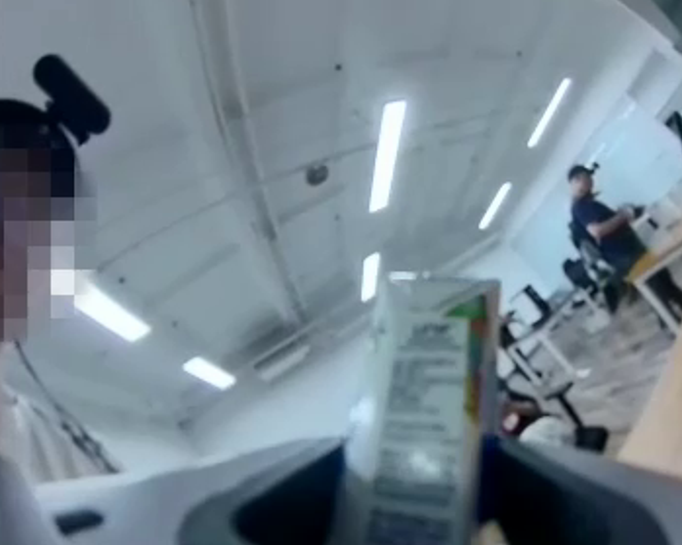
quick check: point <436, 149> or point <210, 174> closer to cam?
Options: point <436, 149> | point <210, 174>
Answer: point <210, 174>
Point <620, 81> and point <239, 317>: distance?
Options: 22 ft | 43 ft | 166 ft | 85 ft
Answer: 22 ft
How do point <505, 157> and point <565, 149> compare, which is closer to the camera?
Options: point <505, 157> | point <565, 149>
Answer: point <565, 149>
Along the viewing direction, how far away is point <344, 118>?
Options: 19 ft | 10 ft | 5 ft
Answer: 10 ft
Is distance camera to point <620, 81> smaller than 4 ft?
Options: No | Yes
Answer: No
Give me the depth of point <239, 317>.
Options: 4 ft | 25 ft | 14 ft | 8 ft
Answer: 14 ft
